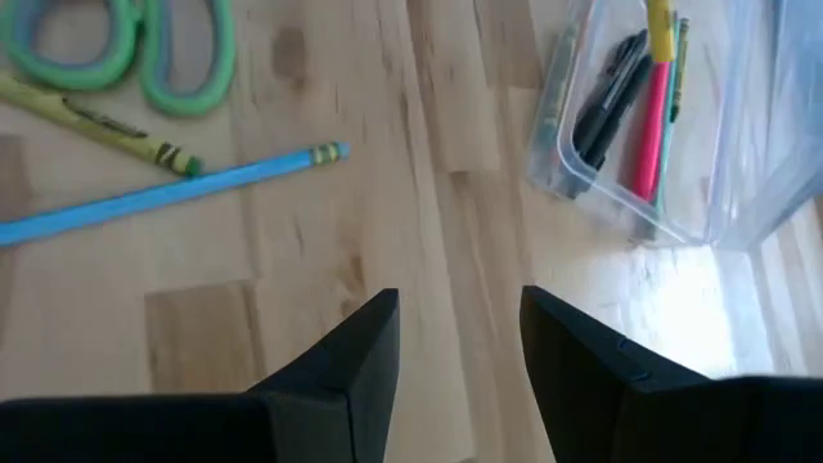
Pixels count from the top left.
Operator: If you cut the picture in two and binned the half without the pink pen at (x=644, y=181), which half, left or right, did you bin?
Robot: Left.
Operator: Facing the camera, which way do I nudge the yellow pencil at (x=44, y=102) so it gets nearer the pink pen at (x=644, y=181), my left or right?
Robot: Left.
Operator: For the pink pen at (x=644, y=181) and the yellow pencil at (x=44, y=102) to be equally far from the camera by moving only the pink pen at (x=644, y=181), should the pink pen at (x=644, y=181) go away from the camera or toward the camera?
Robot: Toward the camera.
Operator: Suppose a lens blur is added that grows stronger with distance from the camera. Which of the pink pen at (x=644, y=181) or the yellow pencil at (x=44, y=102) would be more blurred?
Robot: The pink pen.
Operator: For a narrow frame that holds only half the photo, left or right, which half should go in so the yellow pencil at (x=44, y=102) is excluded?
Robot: Right.
